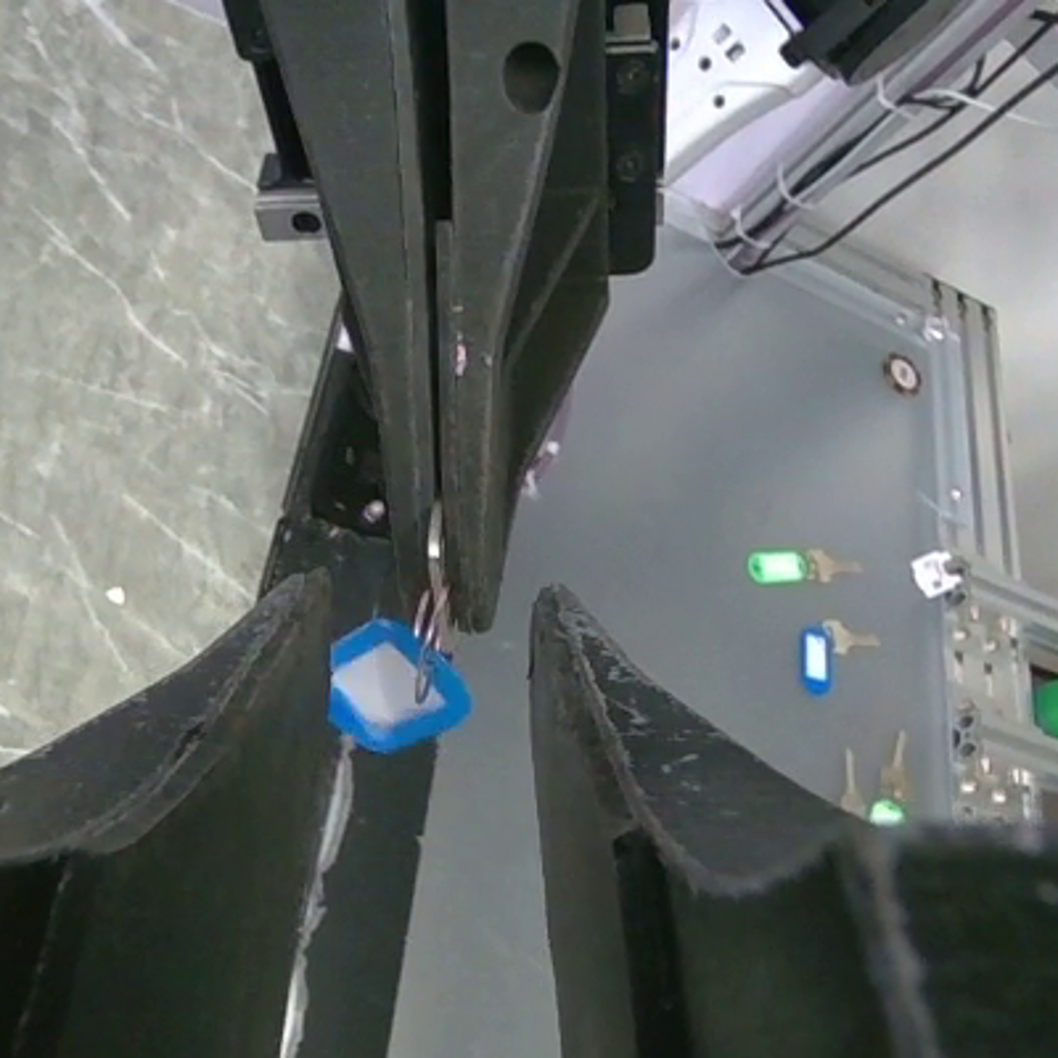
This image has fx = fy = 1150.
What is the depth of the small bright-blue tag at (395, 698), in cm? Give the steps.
Real size ≈ 2.1 cm
Edge pixels: (359, 627), (416, 740)
Apparent size = sqrt((416 - 359)^2 + (740 - 627)^2) = 127 px
Distance from the camera = focal length * real size / apparent size = 1150 * 2.1 / 127 = 19.0 cm
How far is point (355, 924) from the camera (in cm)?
58.4
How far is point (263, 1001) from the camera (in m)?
0.104
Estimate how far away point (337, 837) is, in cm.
59.8
